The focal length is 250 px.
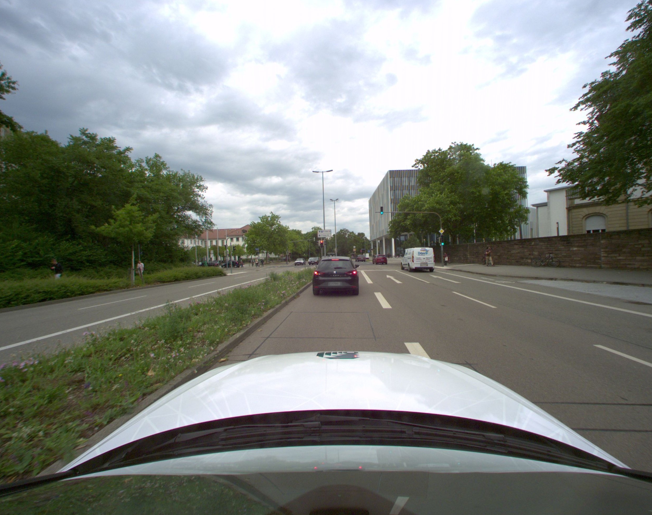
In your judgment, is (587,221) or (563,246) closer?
(563,246)

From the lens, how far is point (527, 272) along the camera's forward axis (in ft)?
50.1

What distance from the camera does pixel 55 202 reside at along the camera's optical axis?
18278mm

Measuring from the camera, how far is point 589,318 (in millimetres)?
5577

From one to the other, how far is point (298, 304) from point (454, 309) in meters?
4.49

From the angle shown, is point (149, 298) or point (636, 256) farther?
point (636, 256)

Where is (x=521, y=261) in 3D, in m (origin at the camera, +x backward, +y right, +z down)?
(-20.97, 16.59, 0.32)

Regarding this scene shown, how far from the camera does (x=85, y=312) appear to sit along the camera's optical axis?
852cm

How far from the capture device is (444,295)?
906 centimetres

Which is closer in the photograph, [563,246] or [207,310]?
[207,310]

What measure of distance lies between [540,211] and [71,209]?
77529 millimetres

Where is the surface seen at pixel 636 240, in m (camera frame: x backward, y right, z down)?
(-13.39, 17.04, -0.93)

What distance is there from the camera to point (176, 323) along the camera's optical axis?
425 cm

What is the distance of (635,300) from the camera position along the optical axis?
760 centimetres

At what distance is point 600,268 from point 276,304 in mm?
19654

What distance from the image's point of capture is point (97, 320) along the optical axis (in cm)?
711

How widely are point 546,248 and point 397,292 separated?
54.1ft

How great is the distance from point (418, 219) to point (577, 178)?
1960cm

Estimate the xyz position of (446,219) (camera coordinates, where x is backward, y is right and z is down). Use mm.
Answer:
(-29451, 14291, -4401)

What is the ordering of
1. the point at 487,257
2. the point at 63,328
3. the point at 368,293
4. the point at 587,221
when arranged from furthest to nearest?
the point at 587,221
the point at 487,257
the point at 368,293
the point at 63,328

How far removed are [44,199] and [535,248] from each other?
35.5 m

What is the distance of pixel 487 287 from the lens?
1075cm

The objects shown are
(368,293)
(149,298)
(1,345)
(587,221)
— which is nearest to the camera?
(1,345)
